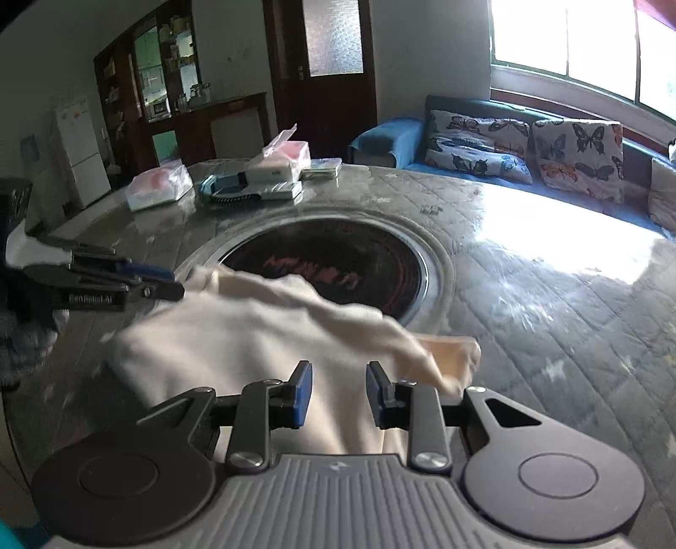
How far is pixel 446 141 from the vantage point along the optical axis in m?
1.539

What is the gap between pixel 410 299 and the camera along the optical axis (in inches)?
11.05

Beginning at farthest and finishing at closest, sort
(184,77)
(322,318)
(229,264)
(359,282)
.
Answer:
(184,77) > (229,264) > (359,282) > (322,318)

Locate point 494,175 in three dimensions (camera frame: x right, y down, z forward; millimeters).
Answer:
(800, -603, 1389)

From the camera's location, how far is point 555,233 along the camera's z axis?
353 millimetres

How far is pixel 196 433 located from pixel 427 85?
7.188 feet

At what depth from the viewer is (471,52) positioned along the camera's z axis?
1.404 m

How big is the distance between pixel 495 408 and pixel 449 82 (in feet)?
7.036

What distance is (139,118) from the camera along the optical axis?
10.337 feet

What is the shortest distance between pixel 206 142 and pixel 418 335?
109.17 inches

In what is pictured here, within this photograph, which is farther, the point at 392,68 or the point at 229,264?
the point at 392,68

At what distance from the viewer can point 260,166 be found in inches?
19.23

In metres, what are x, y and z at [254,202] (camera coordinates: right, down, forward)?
(-0.134, -0.142, 0.471)

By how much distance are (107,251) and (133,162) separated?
4.364 metres

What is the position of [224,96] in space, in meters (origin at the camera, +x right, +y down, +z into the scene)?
(-1.022, -1.746, 2.252)

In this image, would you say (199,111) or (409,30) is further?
(199,111)

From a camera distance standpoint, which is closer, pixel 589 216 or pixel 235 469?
pixel 235 469

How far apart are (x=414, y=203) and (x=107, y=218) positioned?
0.632 meters

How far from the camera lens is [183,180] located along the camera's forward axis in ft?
1.811

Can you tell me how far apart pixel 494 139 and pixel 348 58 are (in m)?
1.402

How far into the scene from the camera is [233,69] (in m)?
2.086

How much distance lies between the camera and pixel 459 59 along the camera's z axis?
1.464m

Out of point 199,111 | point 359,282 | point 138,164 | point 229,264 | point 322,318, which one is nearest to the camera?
point 322,318
